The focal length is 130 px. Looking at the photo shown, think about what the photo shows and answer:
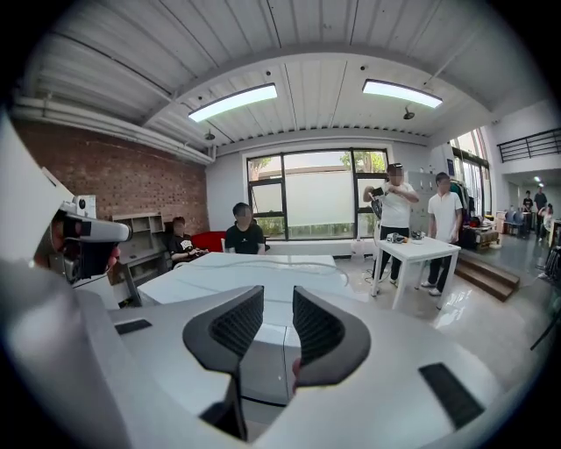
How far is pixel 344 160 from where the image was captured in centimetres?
290.3

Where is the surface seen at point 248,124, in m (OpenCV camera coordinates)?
(-0.645, -1.965, 2.251)

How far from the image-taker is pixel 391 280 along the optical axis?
166.7 cm

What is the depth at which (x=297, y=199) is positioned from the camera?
126.67 inches

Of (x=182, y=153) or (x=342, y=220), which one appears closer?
(x=182, y=153)

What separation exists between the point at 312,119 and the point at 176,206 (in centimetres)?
332.6

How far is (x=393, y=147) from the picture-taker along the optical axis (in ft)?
7.730

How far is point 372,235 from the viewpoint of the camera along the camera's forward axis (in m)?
3.006

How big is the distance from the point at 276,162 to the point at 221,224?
2.197 meters

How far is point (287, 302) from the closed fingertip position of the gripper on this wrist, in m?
0.127

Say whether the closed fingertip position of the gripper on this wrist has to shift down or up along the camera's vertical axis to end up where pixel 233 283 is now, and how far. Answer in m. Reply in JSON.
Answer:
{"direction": "down", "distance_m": 0.083}

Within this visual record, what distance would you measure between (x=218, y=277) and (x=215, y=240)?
2960 mm

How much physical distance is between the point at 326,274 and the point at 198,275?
0.325 meters

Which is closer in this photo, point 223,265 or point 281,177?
point 223,265

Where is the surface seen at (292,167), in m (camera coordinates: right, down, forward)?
(0.285, -1.363, 3.154)

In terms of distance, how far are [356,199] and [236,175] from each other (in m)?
3.038

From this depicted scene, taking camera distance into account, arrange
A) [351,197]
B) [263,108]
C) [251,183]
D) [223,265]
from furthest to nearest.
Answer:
1. [251,183]
2. [351,197]
3. [263,108]
4. [223,265]

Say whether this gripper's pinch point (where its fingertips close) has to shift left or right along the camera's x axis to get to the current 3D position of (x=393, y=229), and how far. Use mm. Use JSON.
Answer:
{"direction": "right", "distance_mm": 1477}

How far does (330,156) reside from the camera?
2.955 meters

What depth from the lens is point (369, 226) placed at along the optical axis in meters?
2.992

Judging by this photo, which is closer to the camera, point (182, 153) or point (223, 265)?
point (223, 265)

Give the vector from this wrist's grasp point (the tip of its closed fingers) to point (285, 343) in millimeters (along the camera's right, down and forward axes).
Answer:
(12, 93, 21)

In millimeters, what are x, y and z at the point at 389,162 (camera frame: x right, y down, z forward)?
(2677, -1478, 2563)

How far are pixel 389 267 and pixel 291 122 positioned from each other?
3.506m

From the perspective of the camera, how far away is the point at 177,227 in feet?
5.882

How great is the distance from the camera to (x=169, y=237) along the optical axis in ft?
5.493

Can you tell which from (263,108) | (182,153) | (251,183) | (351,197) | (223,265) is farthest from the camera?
(251,183)
